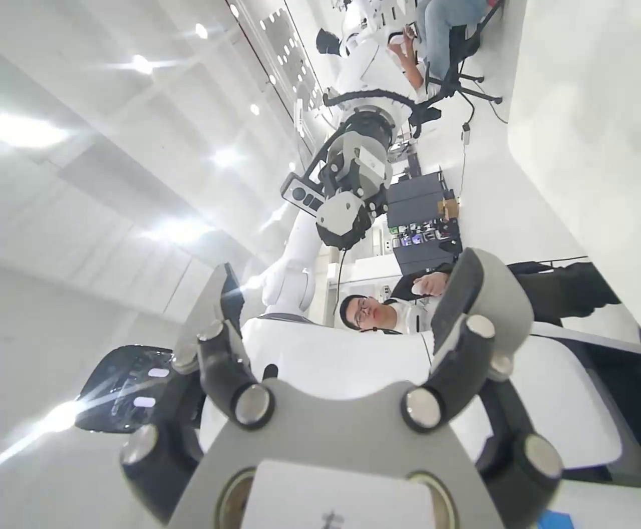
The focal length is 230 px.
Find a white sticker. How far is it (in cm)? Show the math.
Pixel: (290, 496)
Opposite edges: (250, 494), (430, 494)
Size in the image = 430 - 250 = 180 px
Physical size ≈ 3.6 cm
Distance = focal length * physical size / size in the image = 230 * 3.6 / 180 = 4.6 cm
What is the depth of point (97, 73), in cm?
339.9
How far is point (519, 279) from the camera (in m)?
0.870
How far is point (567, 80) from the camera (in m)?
0.258
